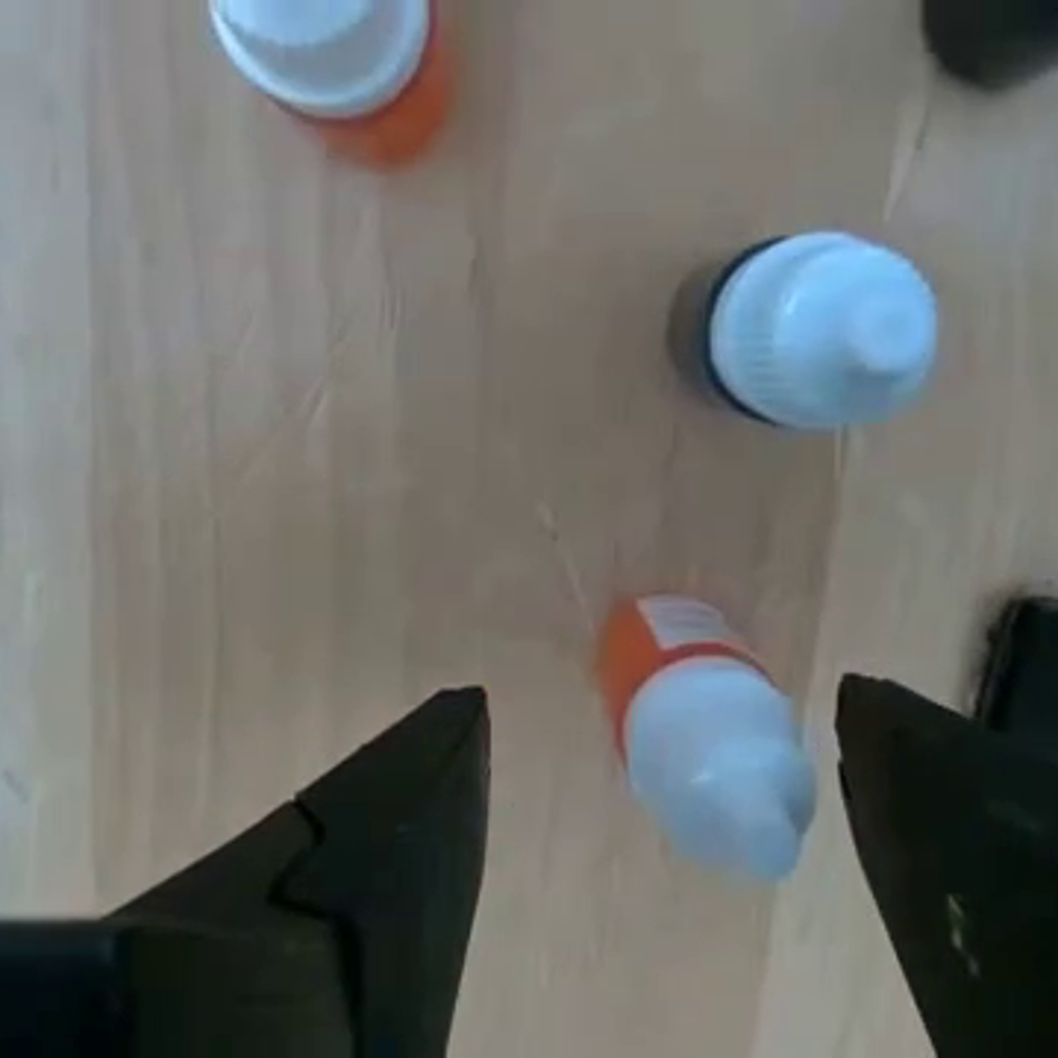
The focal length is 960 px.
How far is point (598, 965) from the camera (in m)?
0.135
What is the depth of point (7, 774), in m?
0.123
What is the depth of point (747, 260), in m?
0.098
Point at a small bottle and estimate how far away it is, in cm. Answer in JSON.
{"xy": [721, 774], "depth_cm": 8.5}
